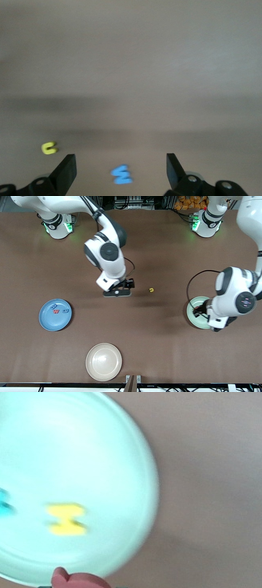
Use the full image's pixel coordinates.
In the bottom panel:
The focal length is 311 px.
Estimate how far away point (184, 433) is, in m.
0.271
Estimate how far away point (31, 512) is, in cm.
30.2
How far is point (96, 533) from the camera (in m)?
0.304
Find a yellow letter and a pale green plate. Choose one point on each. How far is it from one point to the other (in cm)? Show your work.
Yellow letter: at (65, 519), depth ≈ 29.5 cm
Pale green plate: at (36, 430), depth ≈ 27.4 cm
Offset in the image plane ≈ 8.4 cm
Depth offset = 29.5 - 27.4 = 2.1 cm
Total distance = sqrt(offset in the image plane^2 + depth offset^2) = sqrt(8.4^2 + 2.1^2) = 8.7 cm
